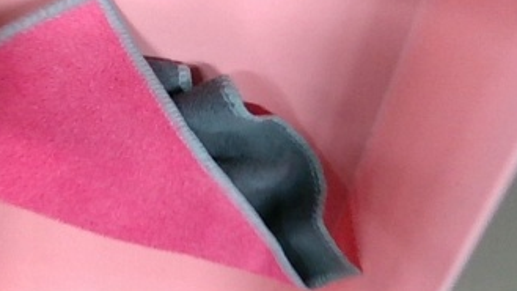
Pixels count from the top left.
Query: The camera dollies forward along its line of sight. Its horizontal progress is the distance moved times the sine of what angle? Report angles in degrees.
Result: About 33 degrees.
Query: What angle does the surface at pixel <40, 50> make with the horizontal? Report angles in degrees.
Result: About 21 degrees.
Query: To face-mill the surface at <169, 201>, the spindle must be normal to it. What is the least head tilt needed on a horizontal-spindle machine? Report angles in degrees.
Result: About 88 degrees.
